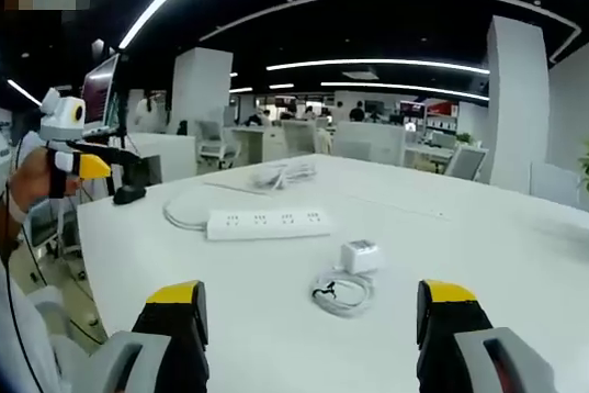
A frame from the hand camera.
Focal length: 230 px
The width of the white charger block is 53 mm.
The actual length of the white power strip is close to 208 mm.
In the depth comparison of the white charger block and the white power strip, the closer one is the white charger block.
